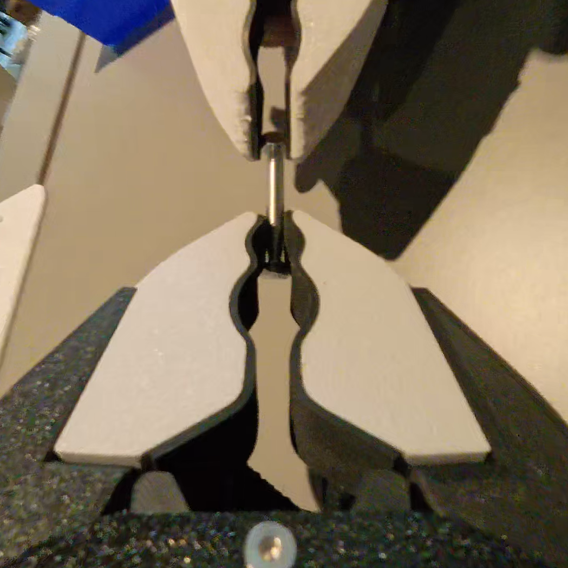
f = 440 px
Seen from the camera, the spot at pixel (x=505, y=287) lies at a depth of 5.7 inches.
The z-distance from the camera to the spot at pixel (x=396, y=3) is 8.1 inches.
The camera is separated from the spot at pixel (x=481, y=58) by 6.7 inches.
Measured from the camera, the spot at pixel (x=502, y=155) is 6.1 inches away.
